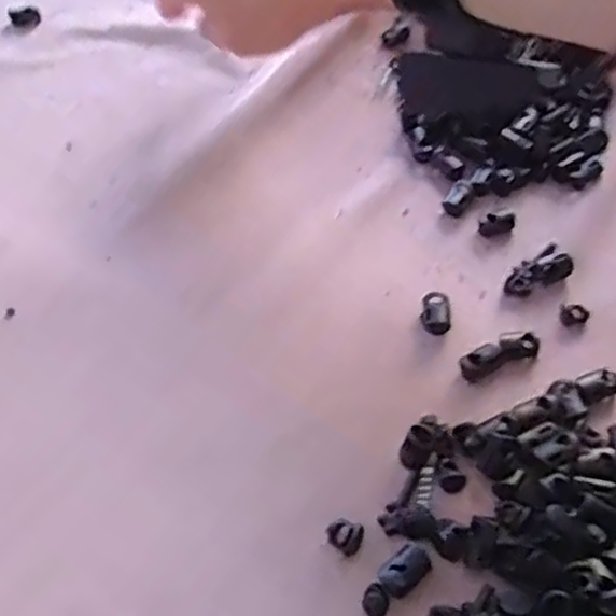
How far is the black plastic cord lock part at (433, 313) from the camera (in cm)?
36.8
